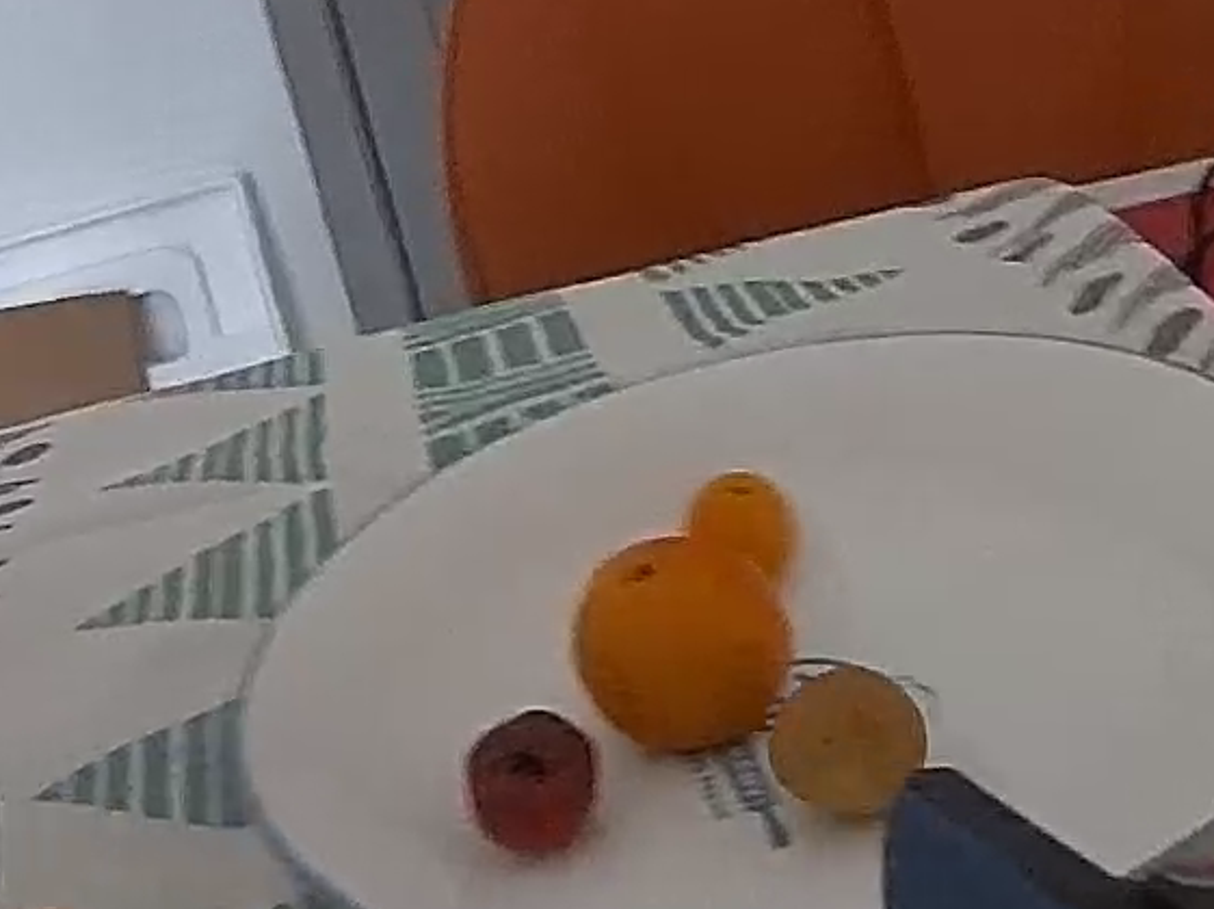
Locate a white plate and estimate the distance from the camera (mm). It may not be in the frame, in which case answer 'missing'.
(1098, 483), 309 millimetres
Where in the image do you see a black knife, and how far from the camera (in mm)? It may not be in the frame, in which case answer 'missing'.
missing
How far away does the yellow-brown fruit at pixel (845, 736) sit from the point where this was shot? It may not be in the frame, in which case answer 'missing'.
260 millimetres
